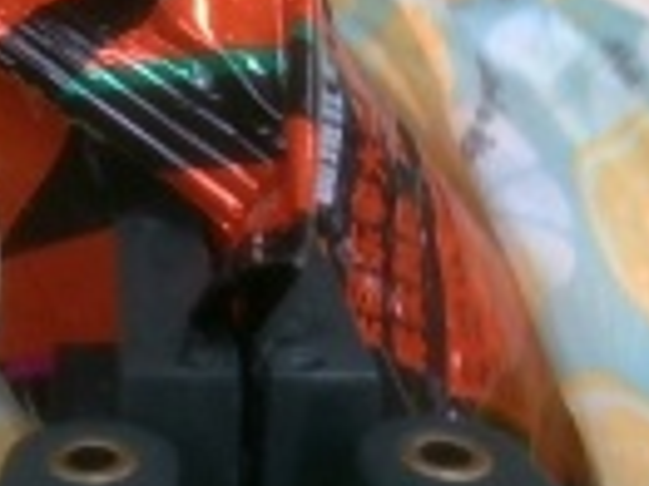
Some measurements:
- How far is the point at (106, 200) from where the picture was taken in inches?
- roughly 4.2 inches
- Tell me the distance from the viewpoint to the point at (101, 37). (in inches)
- roughly 3.9 inches
- Please compute the straight-line distance between the point at (101, 37) and the point at (161, 151). (in inches)
- roughly 0.5 inches
- How far does the camera sit from the point at (126, 166) in inches?
- roughly 4.0 inches
- When you look at this picture and think about how far things are from the camera, which would you say is nearer, the point at (91, 369) or the point at (359, 176)?
- the point at (91, 369)
